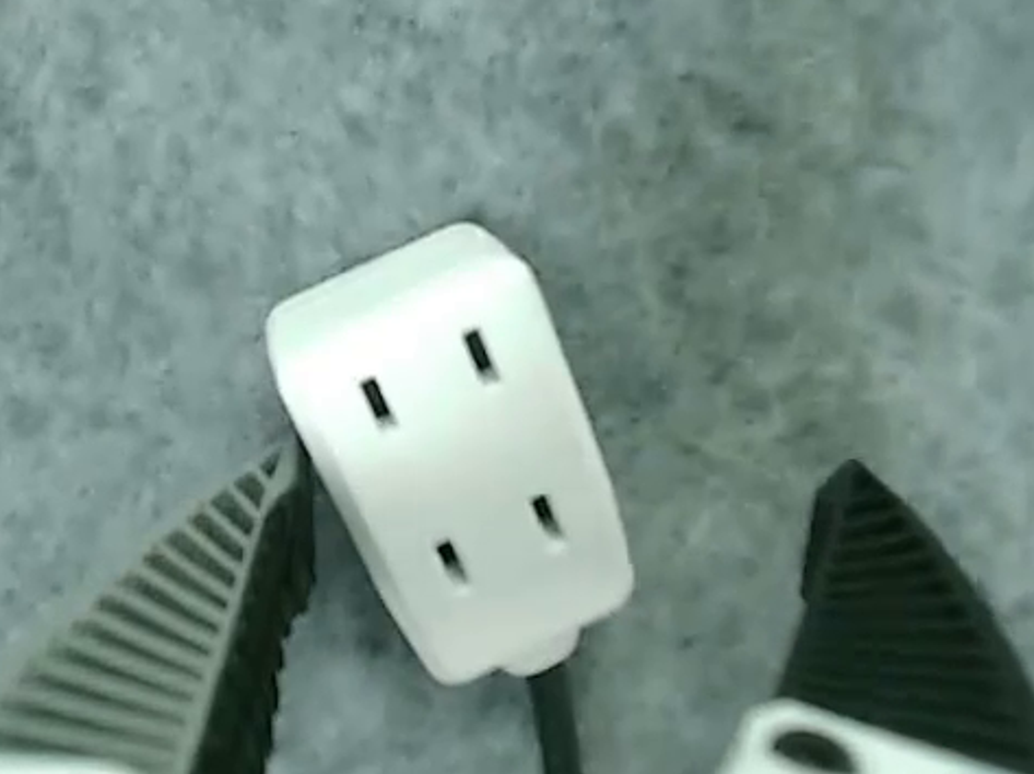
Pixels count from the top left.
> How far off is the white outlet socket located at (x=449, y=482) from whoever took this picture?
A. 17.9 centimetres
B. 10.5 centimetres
B.
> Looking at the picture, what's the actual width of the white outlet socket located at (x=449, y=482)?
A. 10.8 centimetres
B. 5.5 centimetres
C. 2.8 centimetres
C.
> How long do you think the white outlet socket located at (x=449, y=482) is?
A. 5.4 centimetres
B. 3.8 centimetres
A.
